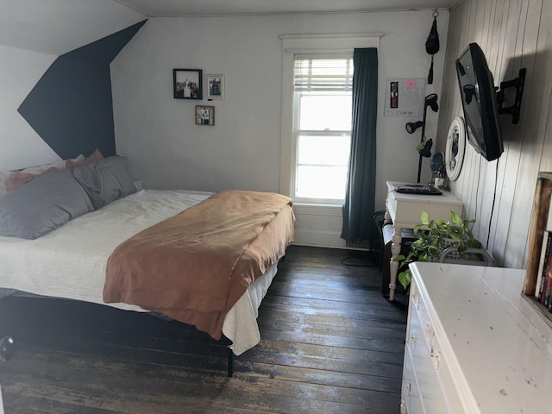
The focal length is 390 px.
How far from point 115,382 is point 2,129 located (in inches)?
86.2

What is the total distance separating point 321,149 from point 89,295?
9.03 ft

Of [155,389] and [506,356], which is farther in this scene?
[155,389]

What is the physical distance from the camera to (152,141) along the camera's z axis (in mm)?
4500

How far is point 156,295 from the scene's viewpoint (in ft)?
7.09

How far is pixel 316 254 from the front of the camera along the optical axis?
4.13 metres

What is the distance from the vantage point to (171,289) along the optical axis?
2141mm

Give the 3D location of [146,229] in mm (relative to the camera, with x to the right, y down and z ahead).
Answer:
(-867, 153, 2623)

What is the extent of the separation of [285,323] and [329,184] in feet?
6.41

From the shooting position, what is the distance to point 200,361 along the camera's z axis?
2309 mm

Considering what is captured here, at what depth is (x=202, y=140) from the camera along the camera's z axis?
4.39 metres

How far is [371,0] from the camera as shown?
11.3ft

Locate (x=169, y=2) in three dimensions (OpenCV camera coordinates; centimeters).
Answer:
(-99, -190, 363)

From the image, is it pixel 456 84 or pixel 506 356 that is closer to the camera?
pixel 506 356

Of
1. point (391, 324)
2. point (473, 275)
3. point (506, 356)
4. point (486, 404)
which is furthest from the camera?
point (391, 324)

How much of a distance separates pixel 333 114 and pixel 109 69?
2539 mm

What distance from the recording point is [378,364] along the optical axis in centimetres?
229

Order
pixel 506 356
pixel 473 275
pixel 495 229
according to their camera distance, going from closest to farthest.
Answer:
pixel 506 356, pixel 473 275, pixel 495 229

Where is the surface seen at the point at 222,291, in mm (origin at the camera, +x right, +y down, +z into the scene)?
(-284, 442, 2066)

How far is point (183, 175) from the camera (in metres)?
4.52

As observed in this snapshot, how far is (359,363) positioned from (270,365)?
0.52 meters

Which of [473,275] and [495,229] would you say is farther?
[495,229]

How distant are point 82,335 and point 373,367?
1830 mm
